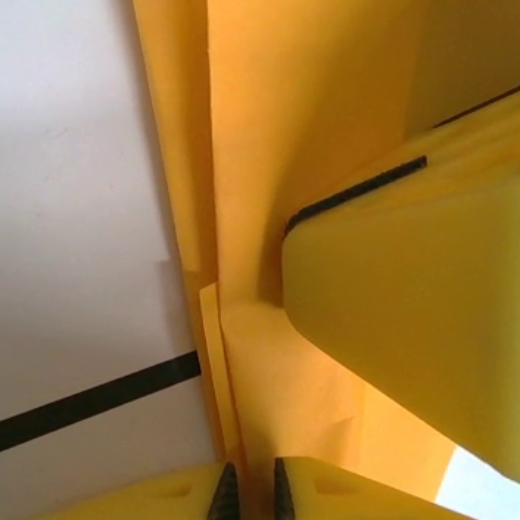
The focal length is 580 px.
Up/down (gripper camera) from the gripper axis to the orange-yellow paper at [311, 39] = up
